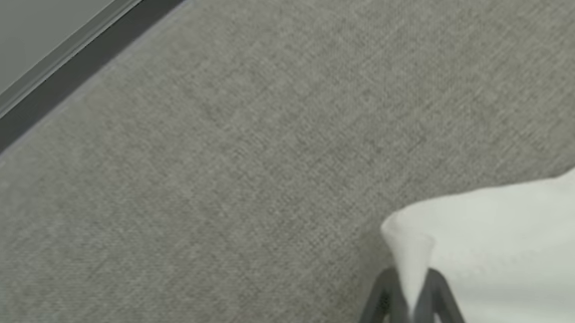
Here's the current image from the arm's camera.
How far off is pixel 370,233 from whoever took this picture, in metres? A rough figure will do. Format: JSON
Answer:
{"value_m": 0.13}
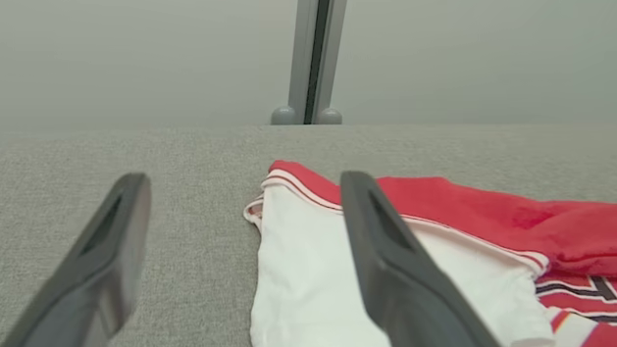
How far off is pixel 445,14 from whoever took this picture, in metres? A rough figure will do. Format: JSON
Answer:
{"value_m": 0.74}
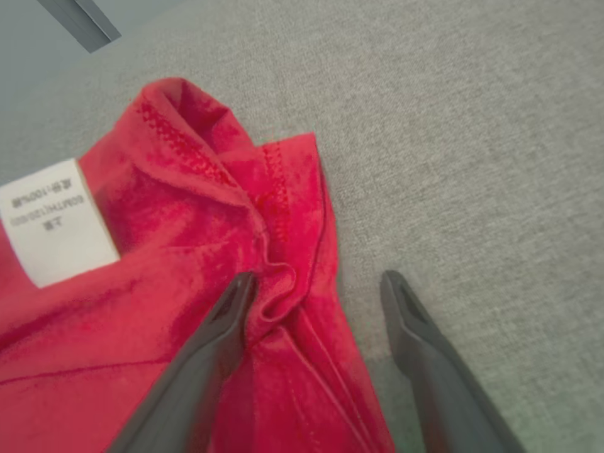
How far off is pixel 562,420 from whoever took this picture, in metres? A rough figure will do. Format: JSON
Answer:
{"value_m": 0.07}
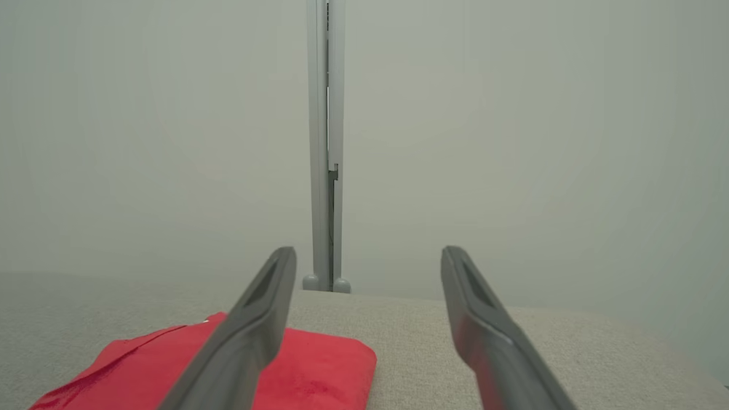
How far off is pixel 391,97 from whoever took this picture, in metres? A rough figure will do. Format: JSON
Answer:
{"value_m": 0.71}
